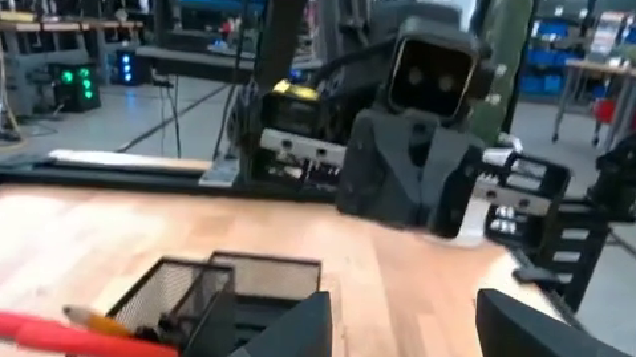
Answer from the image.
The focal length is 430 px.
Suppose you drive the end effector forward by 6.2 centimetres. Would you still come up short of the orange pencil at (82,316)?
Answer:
No.
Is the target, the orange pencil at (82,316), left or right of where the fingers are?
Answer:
Left.
